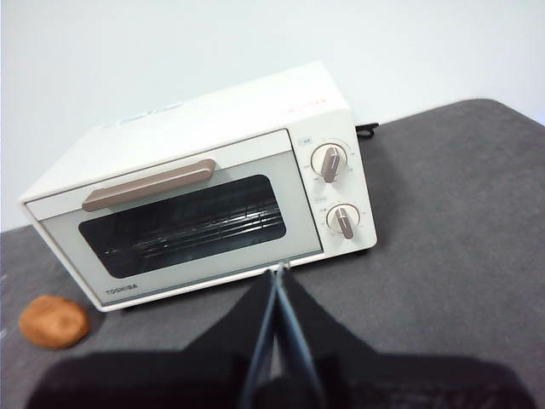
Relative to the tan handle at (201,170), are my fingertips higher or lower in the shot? Lower.
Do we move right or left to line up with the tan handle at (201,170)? Left.
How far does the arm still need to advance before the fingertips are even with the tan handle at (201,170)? Roughly 0.238 m.
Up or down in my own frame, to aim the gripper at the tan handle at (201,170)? Down.
